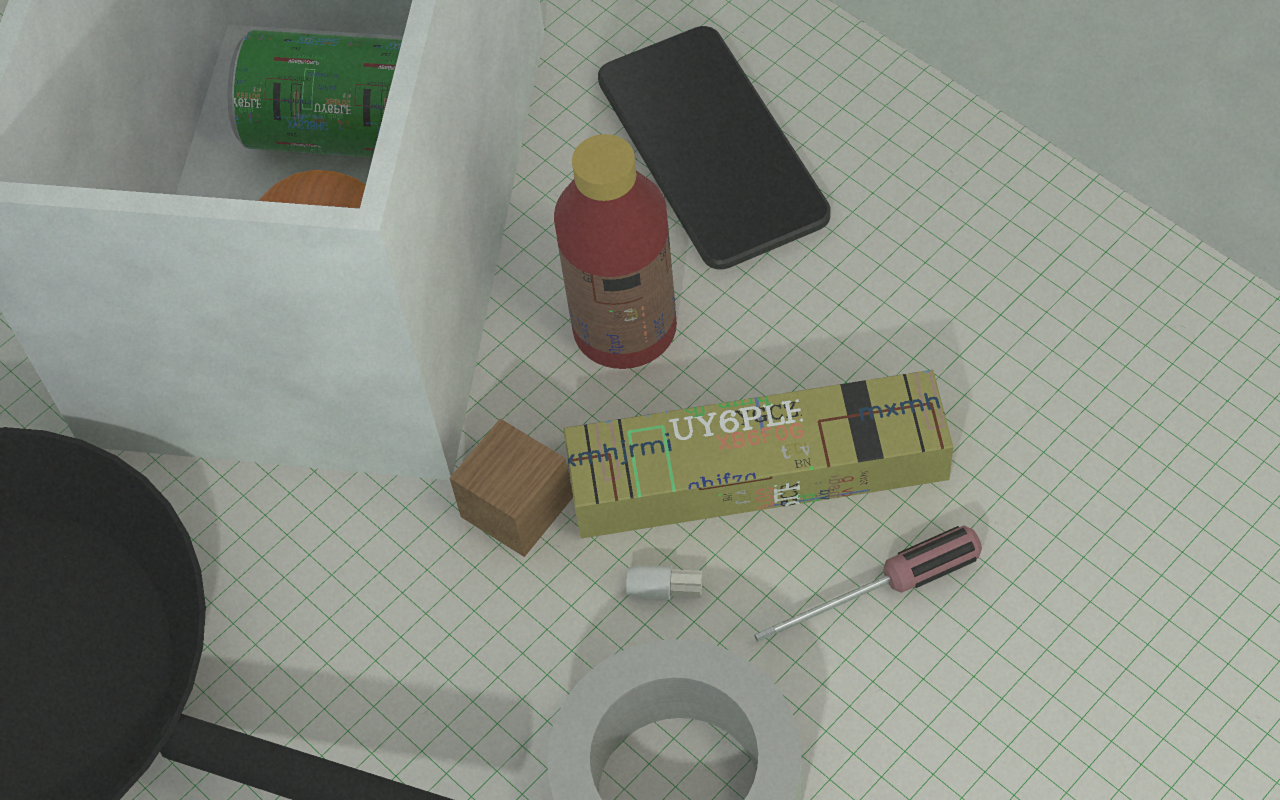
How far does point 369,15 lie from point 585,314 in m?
0.27

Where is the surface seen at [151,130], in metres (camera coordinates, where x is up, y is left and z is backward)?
(0.146, 0.265, -1.144)

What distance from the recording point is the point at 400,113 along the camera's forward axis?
3.051ft

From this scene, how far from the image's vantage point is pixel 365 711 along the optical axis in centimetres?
102.2

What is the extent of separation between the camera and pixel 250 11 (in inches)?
48.79

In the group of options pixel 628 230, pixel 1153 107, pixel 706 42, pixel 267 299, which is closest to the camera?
pixel 267 299

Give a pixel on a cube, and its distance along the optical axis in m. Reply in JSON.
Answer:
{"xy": [512, 487], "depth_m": 1.034}

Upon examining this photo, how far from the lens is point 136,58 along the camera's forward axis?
3.654 ft

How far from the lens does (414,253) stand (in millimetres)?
964

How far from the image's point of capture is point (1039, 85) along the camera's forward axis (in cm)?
219.3

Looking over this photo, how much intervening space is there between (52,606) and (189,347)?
0.16 m

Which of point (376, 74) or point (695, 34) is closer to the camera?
point (376, 74)

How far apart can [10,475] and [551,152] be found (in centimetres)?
34.4

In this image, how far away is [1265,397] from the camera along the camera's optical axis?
108.0 cm

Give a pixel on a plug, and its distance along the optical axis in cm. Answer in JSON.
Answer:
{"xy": [662, 582], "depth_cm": 103.3}

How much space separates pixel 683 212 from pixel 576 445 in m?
0.17

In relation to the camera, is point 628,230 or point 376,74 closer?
point 628,230

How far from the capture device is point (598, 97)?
1210 mm

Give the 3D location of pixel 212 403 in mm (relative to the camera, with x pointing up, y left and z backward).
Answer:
(-2, 213, -1050)
